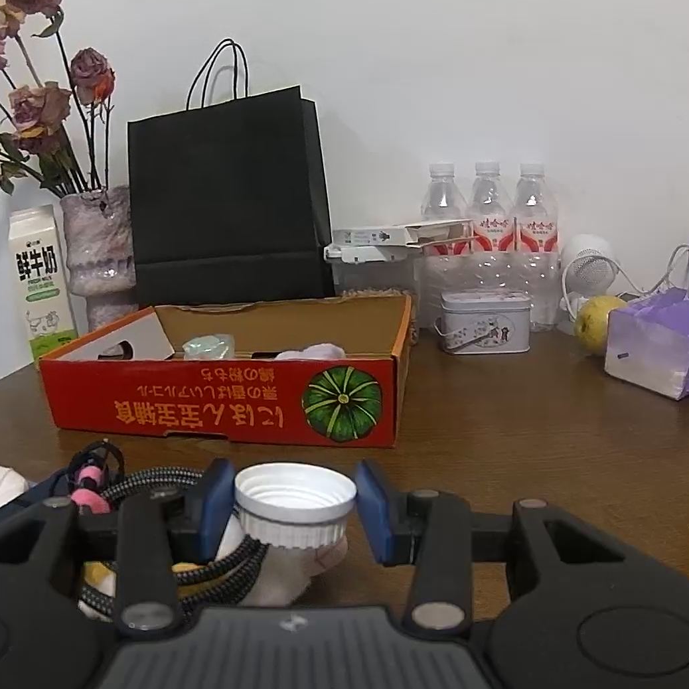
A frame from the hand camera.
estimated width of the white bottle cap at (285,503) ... 3.0 centimetres
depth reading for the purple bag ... 35.7 centimetres
